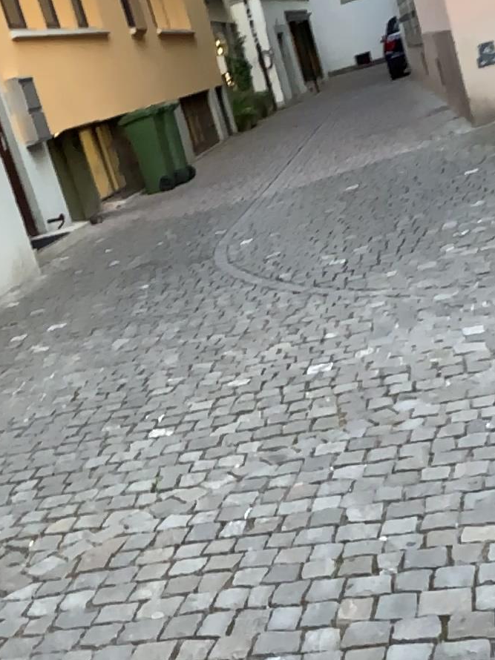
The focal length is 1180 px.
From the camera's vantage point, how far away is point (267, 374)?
4.75 m

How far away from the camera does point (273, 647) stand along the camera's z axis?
8.91ft

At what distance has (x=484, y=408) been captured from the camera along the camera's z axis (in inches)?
150

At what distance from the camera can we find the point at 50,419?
4916 millimetres

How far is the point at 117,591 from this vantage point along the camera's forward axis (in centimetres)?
321

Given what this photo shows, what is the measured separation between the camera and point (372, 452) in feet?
12.1

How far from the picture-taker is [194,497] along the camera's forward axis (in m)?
3.71

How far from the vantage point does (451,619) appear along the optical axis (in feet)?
8.61
